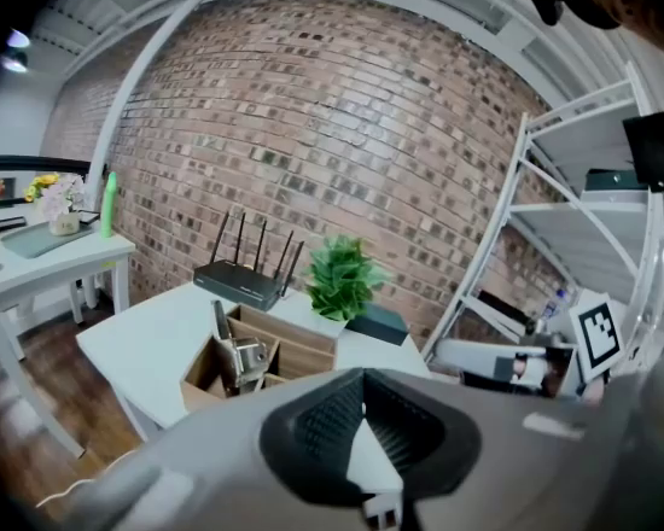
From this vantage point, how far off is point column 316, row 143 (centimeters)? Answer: It's 62.5 centimeters away.
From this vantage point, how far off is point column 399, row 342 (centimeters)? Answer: It's 57.2 centimeters away.
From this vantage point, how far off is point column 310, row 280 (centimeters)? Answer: It's 71.8 centimeters away.
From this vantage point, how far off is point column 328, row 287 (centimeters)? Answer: It's 40.3 centimeters away.
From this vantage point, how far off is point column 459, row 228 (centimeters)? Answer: It's 62.7 centimeters away.
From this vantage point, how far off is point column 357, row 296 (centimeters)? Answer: It's 41.9 centimeters away.
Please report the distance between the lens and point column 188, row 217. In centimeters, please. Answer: Close to 71.5 centimeters.
